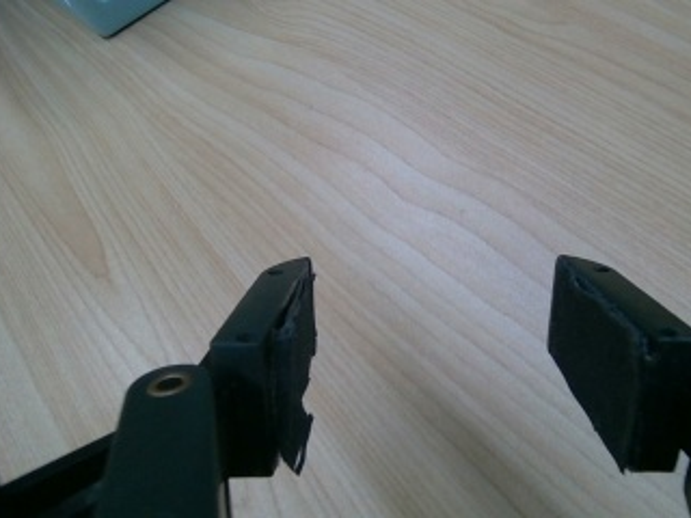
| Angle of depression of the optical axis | 60° |
